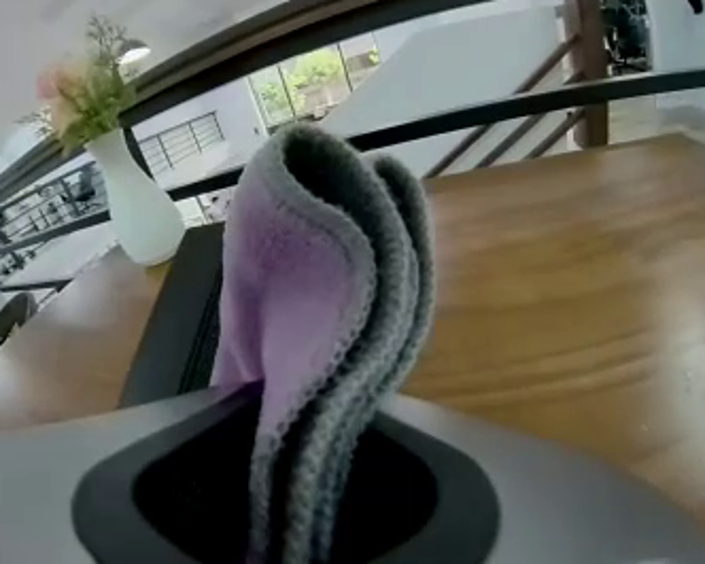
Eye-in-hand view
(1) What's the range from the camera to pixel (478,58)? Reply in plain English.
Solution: From the viewpoint of this photo, pixel (478,58) is 162.2 centimeters away.
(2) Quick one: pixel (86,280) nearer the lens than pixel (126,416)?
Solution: no
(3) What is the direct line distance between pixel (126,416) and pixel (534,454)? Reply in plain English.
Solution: Pixel (126,416) and pixel (534,454) are 10.2 centimeters apart.
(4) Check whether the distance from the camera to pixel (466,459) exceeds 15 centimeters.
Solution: no
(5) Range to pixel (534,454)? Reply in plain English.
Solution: Pixel (534,454) is at a depth of 7.0 centimeters.
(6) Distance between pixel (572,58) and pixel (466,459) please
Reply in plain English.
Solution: The distance from pixel (572,58) to pixel (466,459) is 230.4 centimeters.
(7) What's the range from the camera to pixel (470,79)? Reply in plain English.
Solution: Pixel (470,79) lies at roughly 166.2 centimeters from the camera.
